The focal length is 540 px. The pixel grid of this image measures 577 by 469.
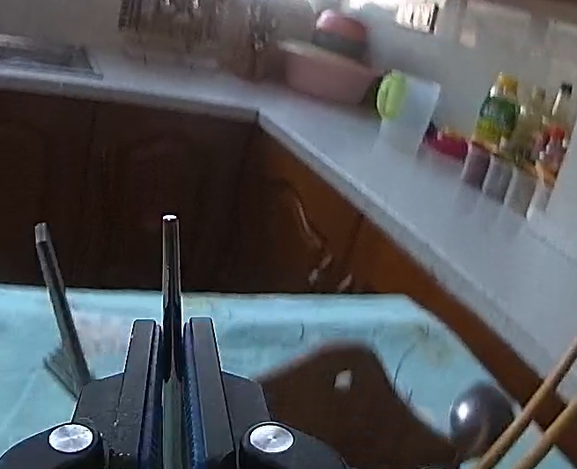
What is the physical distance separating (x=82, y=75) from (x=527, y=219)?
94.8cm

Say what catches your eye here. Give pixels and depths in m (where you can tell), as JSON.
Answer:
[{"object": "spoon", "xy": [478, 412], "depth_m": 0.222}, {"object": "dark wooden board", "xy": [351, 403], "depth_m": 0.195}, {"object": "fork", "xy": [60, 315], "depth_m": 0.145}, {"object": "thin metal utensil handle", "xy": [170, 271]}, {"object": "chopsticks", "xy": [574, 417]}]

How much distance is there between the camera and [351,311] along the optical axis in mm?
580

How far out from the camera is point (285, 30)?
159.2 cm

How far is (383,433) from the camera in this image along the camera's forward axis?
20.3 centimetres

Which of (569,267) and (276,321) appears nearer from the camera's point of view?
(276,321)

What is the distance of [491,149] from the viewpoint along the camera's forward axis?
3.394 feet

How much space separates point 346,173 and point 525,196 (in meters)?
0.37

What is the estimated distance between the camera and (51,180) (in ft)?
3.53

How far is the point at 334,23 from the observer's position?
157.3 cm

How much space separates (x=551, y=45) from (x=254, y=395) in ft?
4.16

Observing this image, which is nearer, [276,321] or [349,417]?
[349,417]

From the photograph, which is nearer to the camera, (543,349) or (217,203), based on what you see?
(543,349)

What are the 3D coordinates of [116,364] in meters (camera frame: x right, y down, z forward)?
(-0.129, 0.102, 0.398)

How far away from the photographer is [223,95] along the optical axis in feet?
4.08

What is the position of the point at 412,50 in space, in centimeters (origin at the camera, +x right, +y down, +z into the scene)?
(39.3, -53.8, 155.4)

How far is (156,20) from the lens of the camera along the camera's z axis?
1347mm

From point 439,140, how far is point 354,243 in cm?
59.5
